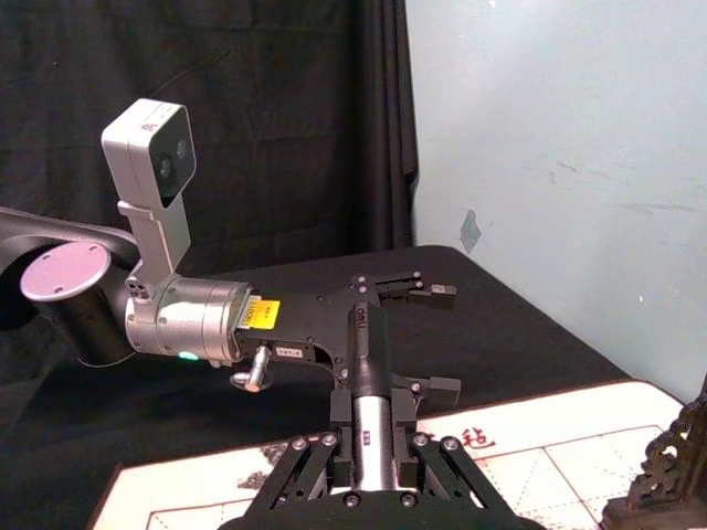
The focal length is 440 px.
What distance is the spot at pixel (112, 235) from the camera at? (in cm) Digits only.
33.0

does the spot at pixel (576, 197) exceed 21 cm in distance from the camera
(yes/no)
Yes

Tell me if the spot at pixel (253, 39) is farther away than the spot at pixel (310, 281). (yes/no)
Yes

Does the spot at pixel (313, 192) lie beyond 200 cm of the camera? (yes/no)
No

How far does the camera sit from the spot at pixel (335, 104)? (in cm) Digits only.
87.1

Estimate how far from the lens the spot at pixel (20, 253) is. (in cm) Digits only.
31.8

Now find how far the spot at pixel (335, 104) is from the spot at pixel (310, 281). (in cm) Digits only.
41.8

